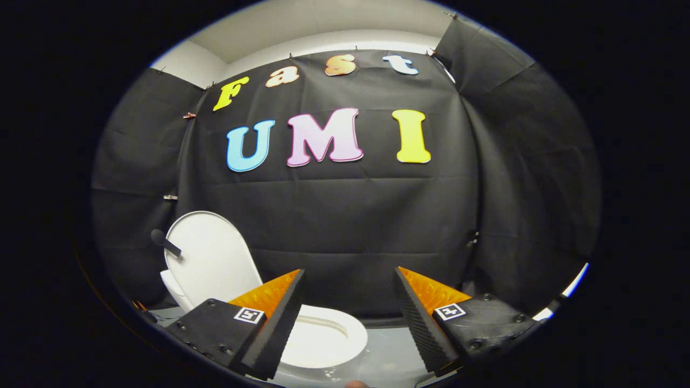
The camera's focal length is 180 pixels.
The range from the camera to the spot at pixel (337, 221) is 0.74 metres.
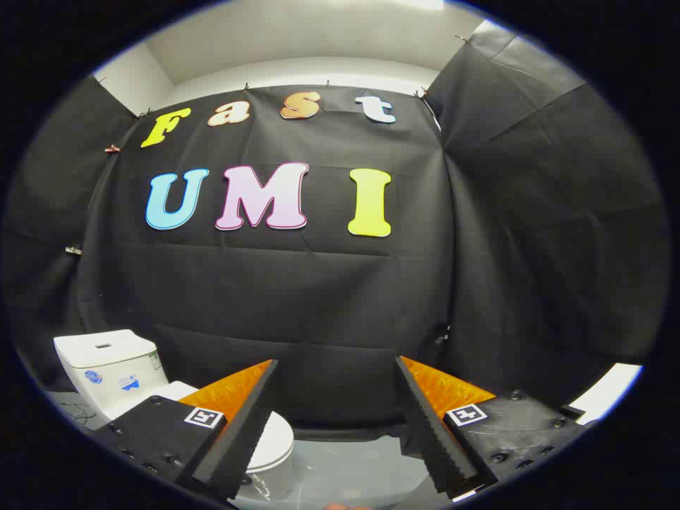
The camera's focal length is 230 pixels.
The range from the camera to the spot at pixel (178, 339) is 0.68 metres.
